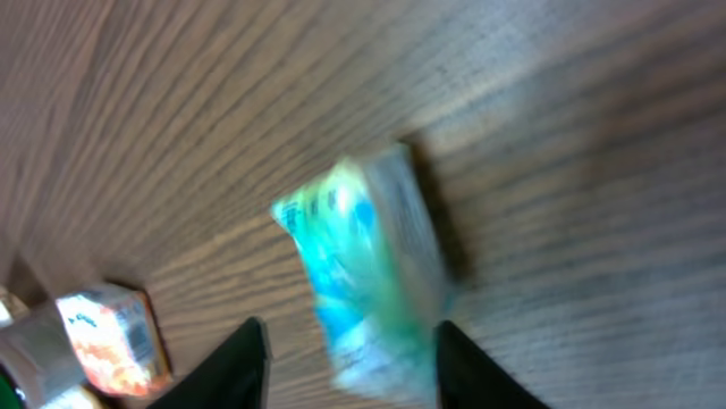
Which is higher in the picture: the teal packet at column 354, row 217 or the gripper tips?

The teal packet at column 354, row 217 is higher in the picture.

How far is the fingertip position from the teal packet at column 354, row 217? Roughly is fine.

31 millimeters.

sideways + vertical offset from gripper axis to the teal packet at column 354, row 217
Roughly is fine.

1 millimeter to the left, 26 millimeters up.

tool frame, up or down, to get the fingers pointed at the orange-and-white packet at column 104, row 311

Down.

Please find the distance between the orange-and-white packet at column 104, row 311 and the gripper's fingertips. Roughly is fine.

About 206 millimeters.

